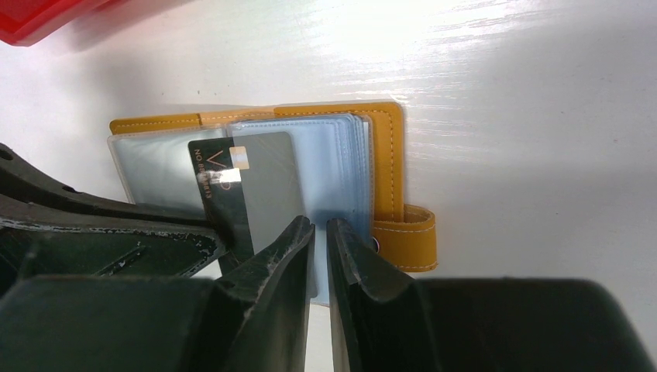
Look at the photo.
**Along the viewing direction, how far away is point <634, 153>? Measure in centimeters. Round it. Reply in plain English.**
I'd say 10cm.

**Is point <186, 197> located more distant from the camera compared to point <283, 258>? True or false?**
True.

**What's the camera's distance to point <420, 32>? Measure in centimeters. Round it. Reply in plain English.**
That's 12cm.

